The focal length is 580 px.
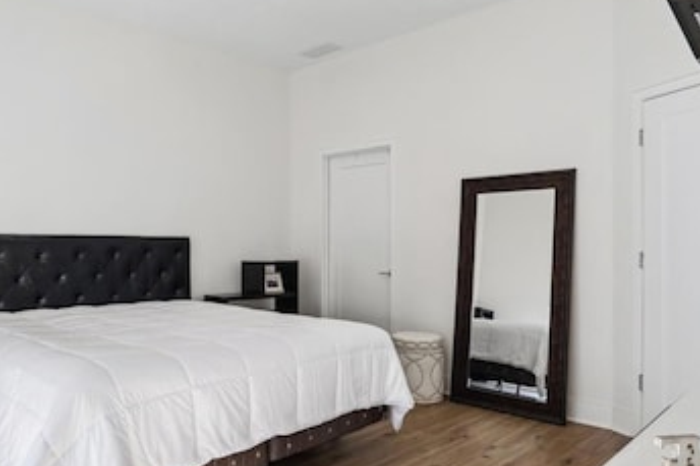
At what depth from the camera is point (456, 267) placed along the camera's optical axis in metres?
4.55

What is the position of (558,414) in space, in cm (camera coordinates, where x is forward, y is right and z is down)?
(396, 130, 116)

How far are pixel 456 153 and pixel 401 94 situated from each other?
737 mm

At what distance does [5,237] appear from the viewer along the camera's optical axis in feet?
11.3

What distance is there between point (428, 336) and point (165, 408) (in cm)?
270

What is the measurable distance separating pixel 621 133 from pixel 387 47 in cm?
201

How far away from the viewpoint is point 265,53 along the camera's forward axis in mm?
5168

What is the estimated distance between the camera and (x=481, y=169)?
177 inches

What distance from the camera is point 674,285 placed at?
3535 millimetres

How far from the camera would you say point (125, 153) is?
4263 mm

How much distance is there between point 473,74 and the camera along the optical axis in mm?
4518

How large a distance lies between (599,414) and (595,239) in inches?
43.4

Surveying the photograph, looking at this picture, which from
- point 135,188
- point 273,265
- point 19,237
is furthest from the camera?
point 273,265

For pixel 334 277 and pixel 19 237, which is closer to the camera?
pixel 19 237

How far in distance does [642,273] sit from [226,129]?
10.9 feet

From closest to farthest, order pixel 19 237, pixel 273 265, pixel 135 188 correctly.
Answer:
1. pixel 19 237
2. pixel 135 188
3. pixel 273 265

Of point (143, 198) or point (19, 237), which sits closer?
point (19, 237)

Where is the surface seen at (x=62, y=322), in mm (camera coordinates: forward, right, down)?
(3054, -1644, 510)

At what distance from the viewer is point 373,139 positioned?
16.7 ft

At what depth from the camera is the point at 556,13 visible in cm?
411

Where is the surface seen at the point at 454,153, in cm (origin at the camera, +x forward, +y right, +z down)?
(461, 76, -61)

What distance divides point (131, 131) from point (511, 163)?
2.85 m

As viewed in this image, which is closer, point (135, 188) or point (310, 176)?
point (135, 188)
